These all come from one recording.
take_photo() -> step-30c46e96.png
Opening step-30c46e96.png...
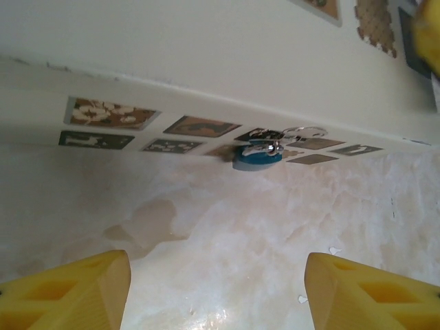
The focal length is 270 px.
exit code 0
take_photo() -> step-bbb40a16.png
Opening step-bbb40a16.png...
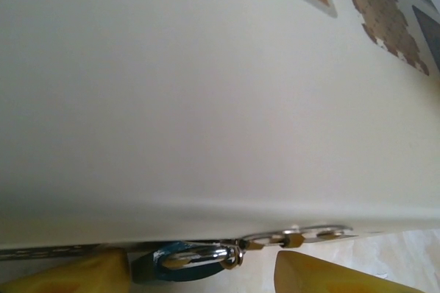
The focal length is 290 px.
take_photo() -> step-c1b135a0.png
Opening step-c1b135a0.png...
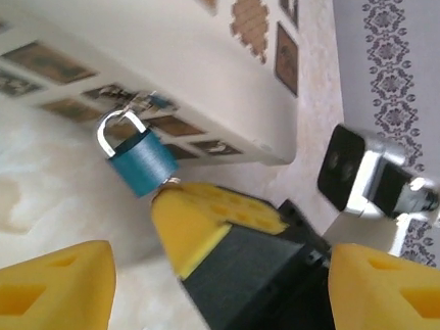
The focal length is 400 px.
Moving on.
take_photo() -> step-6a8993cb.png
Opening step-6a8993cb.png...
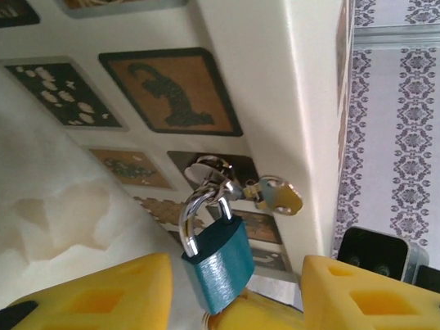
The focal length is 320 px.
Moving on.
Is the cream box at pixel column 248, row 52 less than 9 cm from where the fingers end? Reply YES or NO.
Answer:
YES.
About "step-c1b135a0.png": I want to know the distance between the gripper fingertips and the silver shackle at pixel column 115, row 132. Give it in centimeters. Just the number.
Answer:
14.2
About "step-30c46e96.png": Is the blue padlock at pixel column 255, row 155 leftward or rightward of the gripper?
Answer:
right
